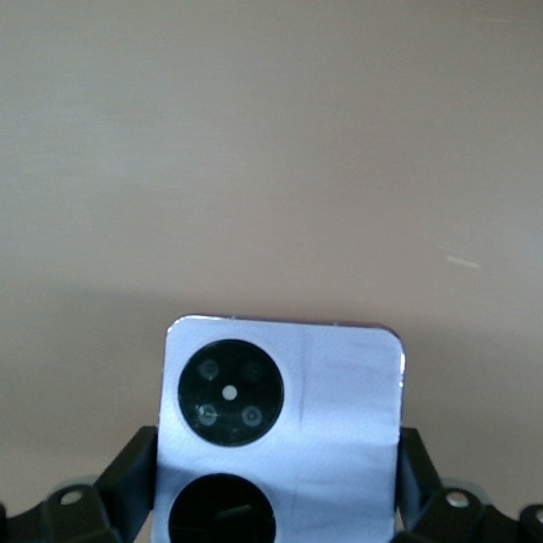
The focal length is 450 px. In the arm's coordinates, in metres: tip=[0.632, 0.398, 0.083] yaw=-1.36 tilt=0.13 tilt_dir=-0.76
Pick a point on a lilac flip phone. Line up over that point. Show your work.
Lilac flip phone: at (280, 437)
Where the gripper would land: (282, 444)
Gap right in the image ≈ -0.001 m
Gap up in the image ≈ 0.010 m
Image right, in the arm's axes = (cos(yaw), sin(yaw)) = (cos(-1.36), sin(-1.36)) = (0.209, -0.978)
Image up, in the arm's axes = (-sin(yaw), cos(yaw)) = (0.978, 0.209)
Move = gap right × image right + gap up × image up = -0.001 × (0.209, -0.978) + 0.010 × (0.978, 0.209) = (0.010, 0.003) m
Goal = tip + move = (0.632, 0.398) + (0.010, 0.003) = (0.642, 0.401) m
Distance to move = √(0.010² + 0.003²) = 0.010 m
Lined up before the move (within 0.02 m)? 0.010 < 0.02, so yes
